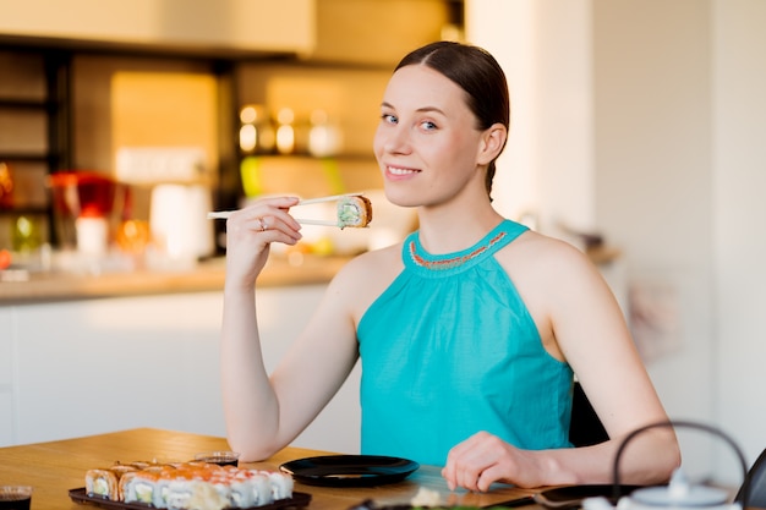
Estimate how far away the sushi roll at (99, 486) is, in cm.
212.0
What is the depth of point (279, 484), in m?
2.082
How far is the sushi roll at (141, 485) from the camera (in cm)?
207.7
